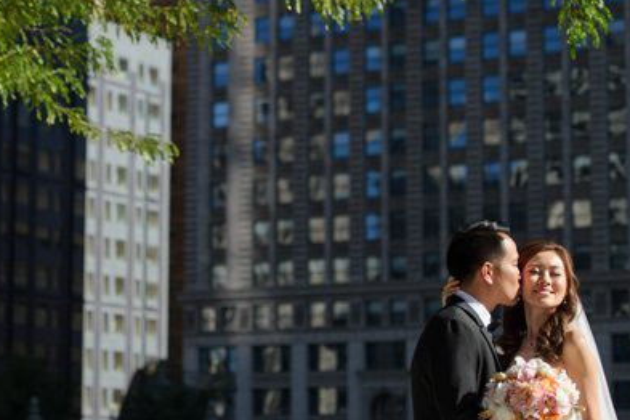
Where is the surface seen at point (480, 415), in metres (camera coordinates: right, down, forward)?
(0.78, 0.98, 9.11)

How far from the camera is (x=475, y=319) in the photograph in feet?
30.6

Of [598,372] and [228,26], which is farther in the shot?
[228,26]

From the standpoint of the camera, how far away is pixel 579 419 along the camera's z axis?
9.75 metres

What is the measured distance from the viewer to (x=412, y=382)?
951 centimetres

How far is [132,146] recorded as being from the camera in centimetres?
2028

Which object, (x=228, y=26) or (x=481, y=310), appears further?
(x=228, y=26)

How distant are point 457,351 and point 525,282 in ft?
3.18

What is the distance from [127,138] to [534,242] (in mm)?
9798

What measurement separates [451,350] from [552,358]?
1.01 m

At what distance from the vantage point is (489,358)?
942 cm

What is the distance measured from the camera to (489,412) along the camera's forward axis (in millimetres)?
9061

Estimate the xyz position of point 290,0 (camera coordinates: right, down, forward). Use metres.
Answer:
(-0.24, -2.08, 18.93)

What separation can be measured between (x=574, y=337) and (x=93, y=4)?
966 cm

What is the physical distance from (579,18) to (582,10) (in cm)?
8

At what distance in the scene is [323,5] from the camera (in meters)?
18.6

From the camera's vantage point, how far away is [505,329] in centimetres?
1039

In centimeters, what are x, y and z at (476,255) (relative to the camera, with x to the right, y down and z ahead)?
(80, 22, 941)

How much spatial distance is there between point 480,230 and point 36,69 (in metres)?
9.59

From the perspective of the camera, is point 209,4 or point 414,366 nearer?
point 414,366

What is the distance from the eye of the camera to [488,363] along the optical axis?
9.42m
